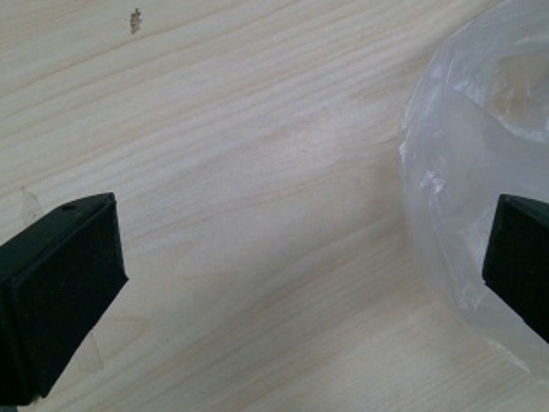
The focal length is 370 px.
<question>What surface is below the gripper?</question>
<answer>It is a pale surface with a wood grain.</answer>
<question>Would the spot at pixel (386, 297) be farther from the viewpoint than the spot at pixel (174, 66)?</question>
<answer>No</answer>
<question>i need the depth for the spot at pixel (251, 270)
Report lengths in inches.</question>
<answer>6.4 inches, roughly.</answer>
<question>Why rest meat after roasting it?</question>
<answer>So it keeps more of its juices</answer>
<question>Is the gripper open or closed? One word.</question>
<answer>Open</answer>
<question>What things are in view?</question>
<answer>A translucent plastic bag and two black gripper fingers are in view, above a wooden surface.</answer>
